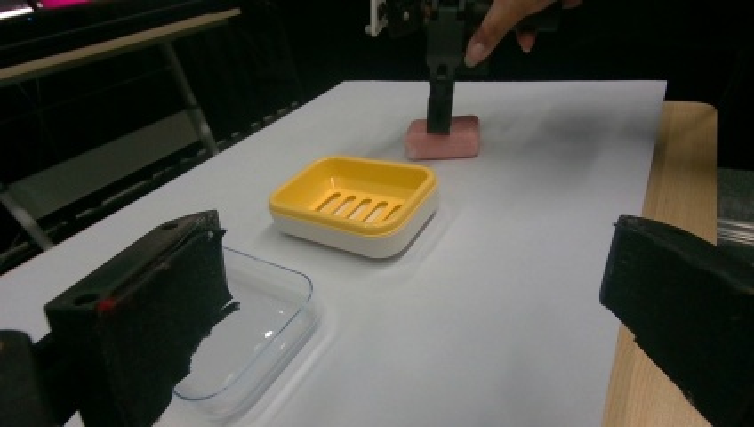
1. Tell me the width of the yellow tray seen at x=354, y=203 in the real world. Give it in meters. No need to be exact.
0.14 m
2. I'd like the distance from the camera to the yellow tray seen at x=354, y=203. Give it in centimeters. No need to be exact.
35 cm
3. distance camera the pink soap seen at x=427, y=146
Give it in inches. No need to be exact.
16 in
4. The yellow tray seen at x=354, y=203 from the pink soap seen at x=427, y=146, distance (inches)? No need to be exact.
4 in
